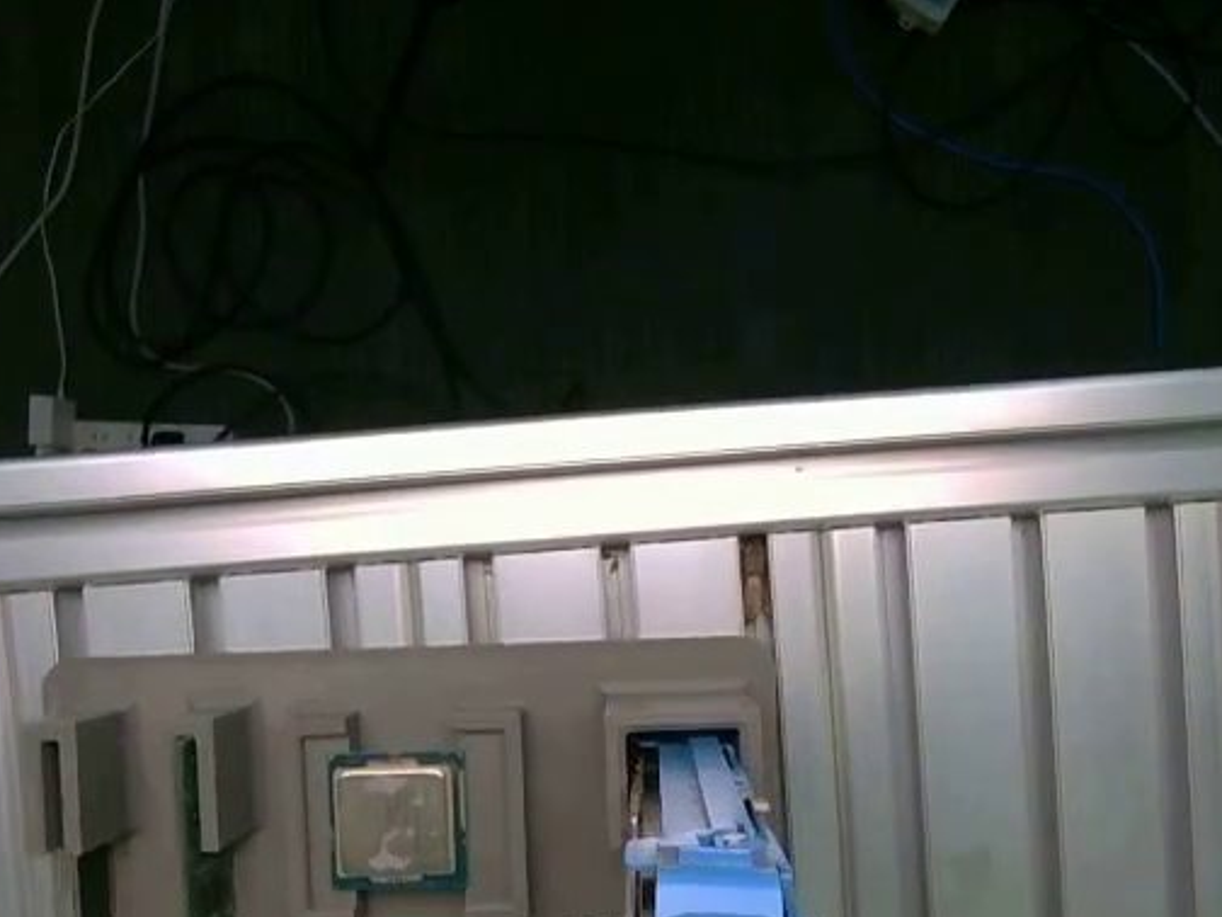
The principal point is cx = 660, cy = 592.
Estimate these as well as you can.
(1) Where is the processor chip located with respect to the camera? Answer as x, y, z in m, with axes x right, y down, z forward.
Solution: (-0.070, 0.062, 0.255)
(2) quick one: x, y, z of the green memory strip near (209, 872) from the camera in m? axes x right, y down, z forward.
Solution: (-0.120, 0.075, 0.255)
